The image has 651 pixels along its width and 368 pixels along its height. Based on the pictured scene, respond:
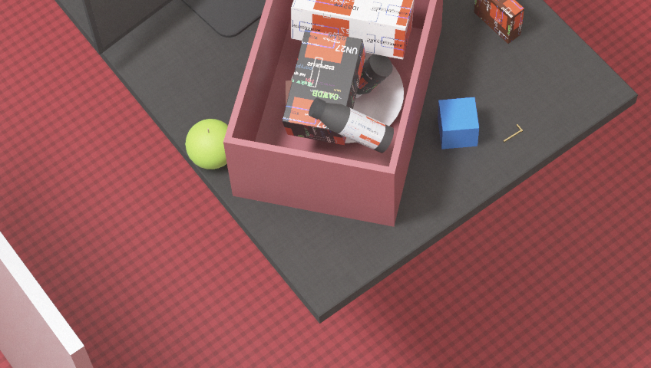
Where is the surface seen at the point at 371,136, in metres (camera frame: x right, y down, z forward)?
(0.068, -0.070, 2.407)

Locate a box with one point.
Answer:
(358, 21)

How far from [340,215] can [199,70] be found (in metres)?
0.360

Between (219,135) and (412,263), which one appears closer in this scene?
(219,135)

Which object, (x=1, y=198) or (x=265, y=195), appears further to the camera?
(x=1, y=198)

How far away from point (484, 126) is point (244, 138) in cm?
39.2

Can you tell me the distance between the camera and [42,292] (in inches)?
79.75

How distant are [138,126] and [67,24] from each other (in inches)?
13.36

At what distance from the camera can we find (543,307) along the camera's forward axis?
343.1 centimetres

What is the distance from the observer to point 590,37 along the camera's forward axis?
375.5 cm

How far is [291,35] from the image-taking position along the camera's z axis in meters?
2.687

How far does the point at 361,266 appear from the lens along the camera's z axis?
2.483 metres

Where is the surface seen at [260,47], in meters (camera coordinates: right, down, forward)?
(-0.100, -0.210, 2.494)

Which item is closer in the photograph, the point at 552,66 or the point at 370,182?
the point at 370,182

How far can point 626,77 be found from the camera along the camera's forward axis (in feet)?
12.137

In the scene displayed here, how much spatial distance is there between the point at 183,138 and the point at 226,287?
3.036 ft

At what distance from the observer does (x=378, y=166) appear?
7.779ft

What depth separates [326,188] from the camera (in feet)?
8.054
